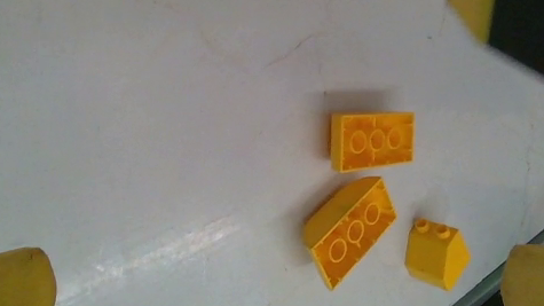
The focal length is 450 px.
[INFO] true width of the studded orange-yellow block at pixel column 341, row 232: 3.8 cm
